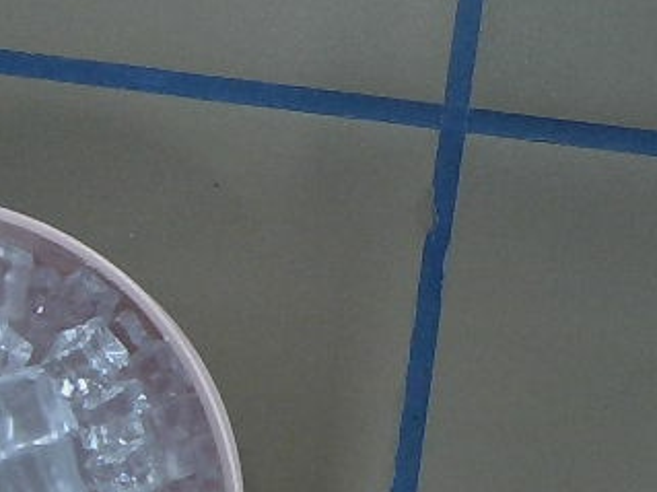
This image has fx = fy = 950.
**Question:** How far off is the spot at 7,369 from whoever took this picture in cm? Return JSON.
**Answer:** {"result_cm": 33.0}

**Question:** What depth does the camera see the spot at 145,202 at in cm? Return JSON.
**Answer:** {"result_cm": 38.6}

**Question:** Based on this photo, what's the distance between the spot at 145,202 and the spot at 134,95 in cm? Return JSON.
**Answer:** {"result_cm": 4.3}

